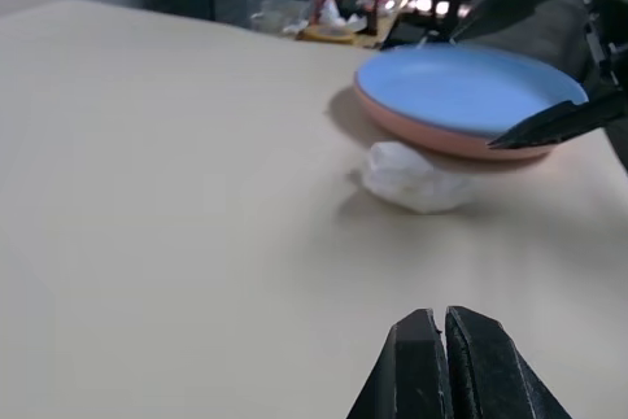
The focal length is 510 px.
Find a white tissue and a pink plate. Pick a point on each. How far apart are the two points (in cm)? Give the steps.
White tissue: pixel (398, 174), depth ≈ 31.3 cm
Pink plate: pixel (441, 140), depth ≈ 35.6 cm
Difference in the image plane ≈ 4.5 cm
Depth difference = 35.6 - 31.3 = 4.3 cm
Total distance = sqrt(difference in the image plane^2 + depth difference^2) = sqrt(4.5^2 + 4.3^2) = 6.2 cm
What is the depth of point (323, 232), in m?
0.282
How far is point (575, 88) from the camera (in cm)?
45.1
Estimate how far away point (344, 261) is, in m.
0.265
